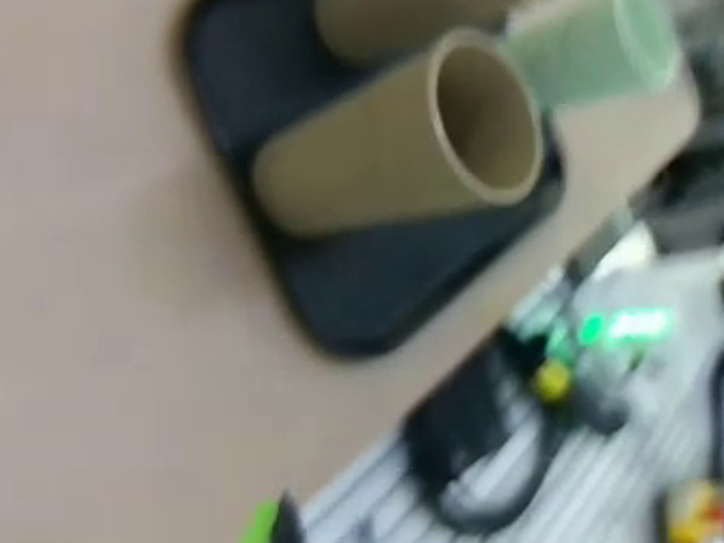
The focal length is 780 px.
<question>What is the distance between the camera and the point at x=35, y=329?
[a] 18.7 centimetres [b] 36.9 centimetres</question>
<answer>b</answer>
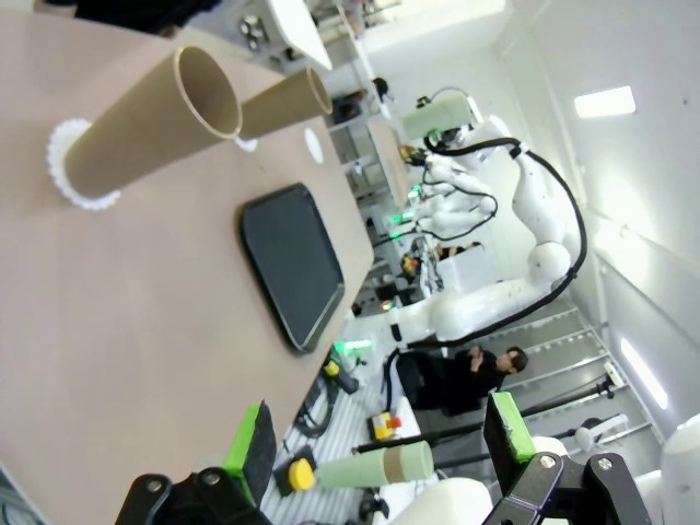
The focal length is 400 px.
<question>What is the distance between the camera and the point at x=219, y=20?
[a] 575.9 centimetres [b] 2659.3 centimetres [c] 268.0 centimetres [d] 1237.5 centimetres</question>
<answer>c</answer>
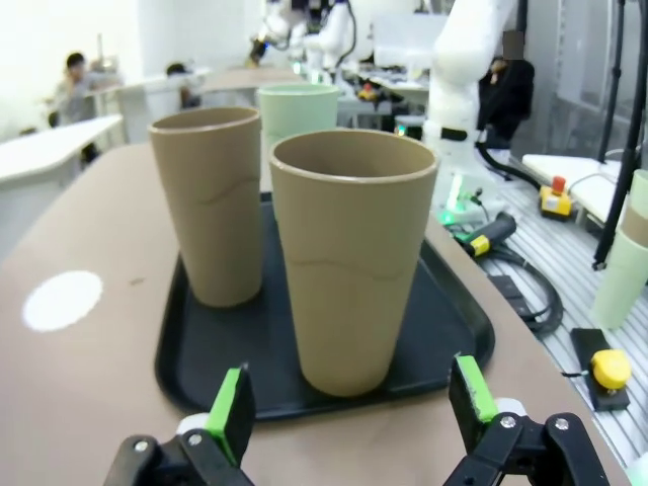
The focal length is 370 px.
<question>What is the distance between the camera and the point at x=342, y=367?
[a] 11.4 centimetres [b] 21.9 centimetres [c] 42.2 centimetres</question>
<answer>b</answer>
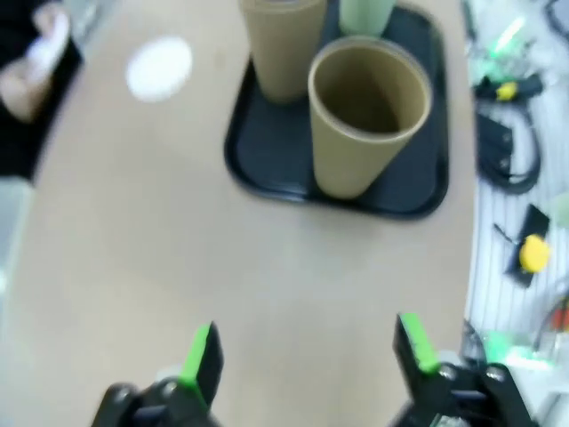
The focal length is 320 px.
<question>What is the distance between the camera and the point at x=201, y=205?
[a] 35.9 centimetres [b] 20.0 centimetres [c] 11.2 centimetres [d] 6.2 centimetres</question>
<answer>a</answer>
